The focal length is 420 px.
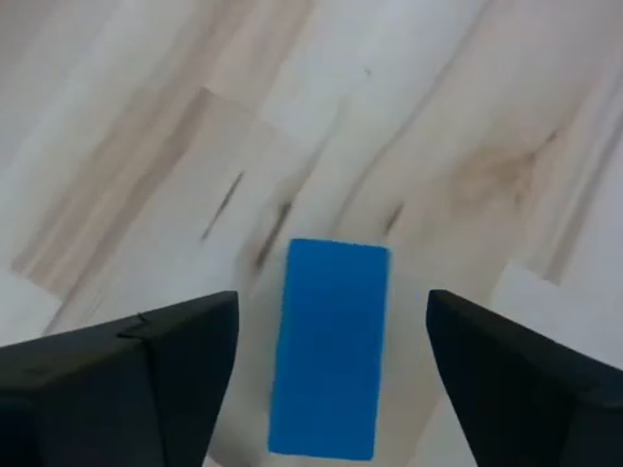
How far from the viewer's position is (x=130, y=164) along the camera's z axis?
0.150m

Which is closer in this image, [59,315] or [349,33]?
[59,315]

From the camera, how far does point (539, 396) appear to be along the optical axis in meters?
0.066

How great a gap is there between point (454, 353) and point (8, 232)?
0.489 feet

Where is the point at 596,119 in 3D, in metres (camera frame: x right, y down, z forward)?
(0.111, -0.044, 0.167)

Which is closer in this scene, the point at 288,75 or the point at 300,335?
the point at 300,335

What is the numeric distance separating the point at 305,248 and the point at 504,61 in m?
0.115

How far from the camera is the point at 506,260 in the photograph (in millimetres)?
156

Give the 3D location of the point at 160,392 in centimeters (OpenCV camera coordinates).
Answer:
(-2.3, 2.4, 6.3)

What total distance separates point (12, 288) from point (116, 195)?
48mm

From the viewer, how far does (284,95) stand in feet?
0.518

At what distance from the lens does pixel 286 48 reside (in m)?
0.161

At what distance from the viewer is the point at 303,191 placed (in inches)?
6.04

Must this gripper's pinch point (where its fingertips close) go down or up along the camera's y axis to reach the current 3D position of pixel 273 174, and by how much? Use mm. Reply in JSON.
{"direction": "up", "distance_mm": 42}

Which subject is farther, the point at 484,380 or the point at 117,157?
the point at 117,157

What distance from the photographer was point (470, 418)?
0.086 metres

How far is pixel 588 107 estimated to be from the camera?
0.550 ft

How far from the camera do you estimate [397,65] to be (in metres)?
0.163

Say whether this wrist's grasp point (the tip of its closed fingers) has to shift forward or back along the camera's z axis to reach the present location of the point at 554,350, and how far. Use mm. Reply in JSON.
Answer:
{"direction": "back", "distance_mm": 36}

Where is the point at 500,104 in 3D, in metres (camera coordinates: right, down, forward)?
(0.073, -0.050, 0.165)

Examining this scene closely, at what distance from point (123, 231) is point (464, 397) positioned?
11.9 centimetres

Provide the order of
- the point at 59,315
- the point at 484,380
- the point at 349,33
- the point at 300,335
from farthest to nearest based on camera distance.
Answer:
the point at 349,33, the point at 59,315, the point at 300,335, the point at 484,380

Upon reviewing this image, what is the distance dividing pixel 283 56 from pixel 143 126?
5.9 centimetres

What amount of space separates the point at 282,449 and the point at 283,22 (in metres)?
0.148

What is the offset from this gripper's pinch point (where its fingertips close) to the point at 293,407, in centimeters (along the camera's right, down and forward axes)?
(-1.0, 2.7, 0.4)

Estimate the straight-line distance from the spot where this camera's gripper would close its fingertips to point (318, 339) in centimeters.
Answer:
1.2

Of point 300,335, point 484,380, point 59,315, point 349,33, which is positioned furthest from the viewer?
point 349,33
